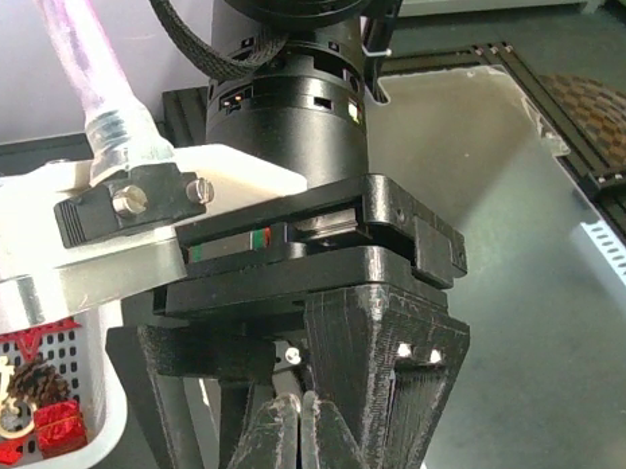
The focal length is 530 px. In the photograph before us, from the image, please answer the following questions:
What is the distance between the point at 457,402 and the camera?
0.517m

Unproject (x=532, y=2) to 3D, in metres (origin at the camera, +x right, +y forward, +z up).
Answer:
(0.986, 2.404, 1.047)

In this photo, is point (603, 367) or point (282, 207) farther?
point (603, 367)

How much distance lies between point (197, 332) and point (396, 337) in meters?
0.075

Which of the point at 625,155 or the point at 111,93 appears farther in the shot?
the point at 625,155

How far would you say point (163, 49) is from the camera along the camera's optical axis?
2.131 feet

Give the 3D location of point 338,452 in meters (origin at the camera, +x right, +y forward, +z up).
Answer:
(0.003, 0.070, -0.029)

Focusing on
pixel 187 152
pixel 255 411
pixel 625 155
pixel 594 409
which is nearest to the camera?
pixel 187 152

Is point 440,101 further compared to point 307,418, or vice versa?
point 440,101

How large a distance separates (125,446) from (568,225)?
575 millimetres

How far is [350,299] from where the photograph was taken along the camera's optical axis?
11.8 cm

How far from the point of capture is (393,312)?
119 millimetres

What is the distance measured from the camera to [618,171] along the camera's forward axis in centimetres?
71.3

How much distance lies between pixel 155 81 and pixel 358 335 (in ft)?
2.114

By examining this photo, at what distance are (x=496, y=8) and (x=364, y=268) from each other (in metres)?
2.561

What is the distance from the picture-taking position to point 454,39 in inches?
86.12

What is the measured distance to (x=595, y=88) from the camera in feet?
3.519

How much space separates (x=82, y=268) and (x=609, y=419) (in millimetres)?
586

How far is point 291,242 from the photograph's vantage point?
0.133m

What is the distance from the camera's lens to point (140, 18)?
0.606 metres

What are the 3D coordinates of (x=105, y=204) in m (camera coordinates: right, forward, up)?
(-0.037, 0.092, 0.005)

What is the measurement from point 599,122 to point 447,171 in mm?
492

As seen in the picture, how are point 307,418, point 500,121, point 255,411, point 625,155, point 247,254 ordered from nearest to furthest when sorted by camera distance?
1. point 307,418
2. point 247,254
3. point 255,411
4. point 500,121
5. point 625,155
